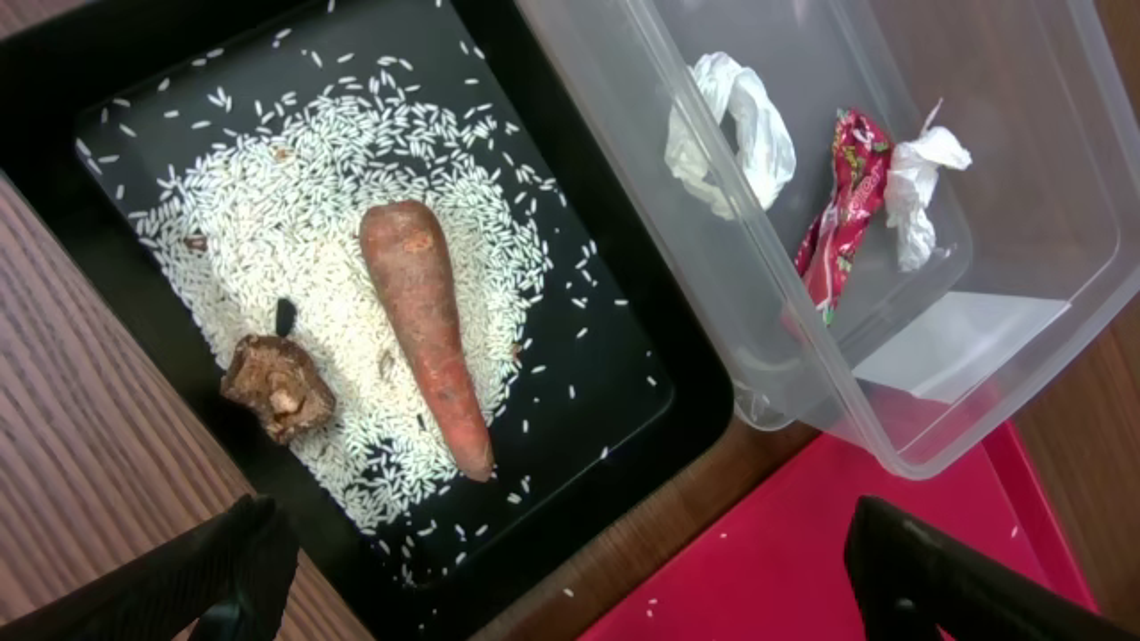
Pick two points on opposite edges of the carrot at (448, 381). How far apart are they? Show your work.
Actual span ≈ 12.4 cm
Opposite edges: (390, 206), (481, 479)
Apparent span = √((481 - 390)² + (479 - 206)²) = 288 px
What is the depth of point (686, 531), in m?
0.311
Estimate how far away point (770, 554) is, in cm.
32.3
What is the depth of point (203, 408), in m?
0.219
